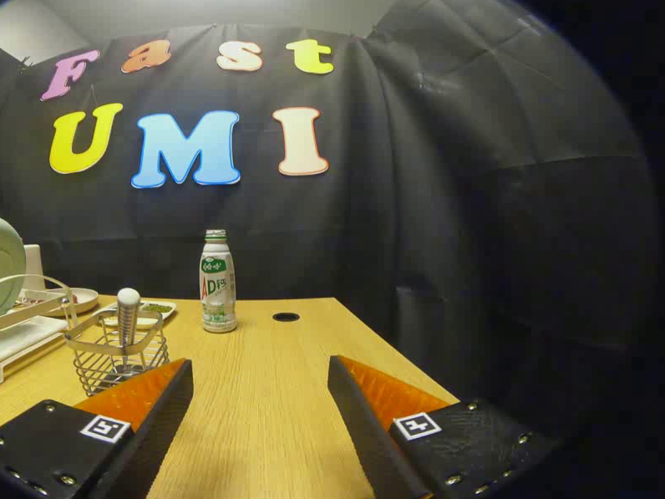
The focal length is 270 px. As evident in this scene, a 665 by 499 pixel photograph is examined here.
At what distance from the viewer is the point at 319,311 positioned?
591 millimetres

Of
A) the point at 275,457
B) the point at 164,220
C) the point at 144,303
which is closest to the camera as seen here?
the point at 275,457

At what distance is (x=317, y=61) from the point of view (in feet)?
2.96

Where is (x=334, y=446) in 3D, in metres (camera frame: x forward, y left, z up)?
(0.169, -0.016, -0.183)

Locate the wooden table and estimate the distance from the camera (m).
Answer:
(258, 444), 0.164 m

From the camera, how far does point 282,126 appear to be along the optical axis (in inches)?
33.50

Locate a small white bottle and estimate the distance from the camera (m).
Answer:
(216, 281), 0.419 m

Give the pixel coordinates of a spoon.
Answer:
(127, 311)

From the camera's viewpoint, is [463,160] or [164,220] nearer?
[463,160]

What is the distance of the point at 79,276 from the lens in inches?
23.52

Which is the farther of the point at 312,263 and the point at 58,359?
the point at 312,263

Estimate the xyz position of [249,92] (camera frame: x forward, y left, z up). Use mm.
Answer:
(813, 261, 665)

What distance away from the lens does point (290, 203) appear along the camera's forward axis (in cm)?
85.1

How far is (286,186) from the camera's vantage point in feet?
2.79

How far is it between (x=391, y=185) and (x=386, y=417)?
2.987 ft

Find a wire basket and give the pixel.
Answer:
(116, 356)

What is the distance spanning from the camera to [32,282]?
1.242ft

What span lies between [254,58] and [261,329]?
1125 mm

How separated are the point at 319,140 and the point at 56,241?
1006mm

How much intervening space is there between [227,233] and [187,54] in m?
0.90

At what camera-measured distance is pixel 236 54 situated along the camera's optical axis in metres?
0.79
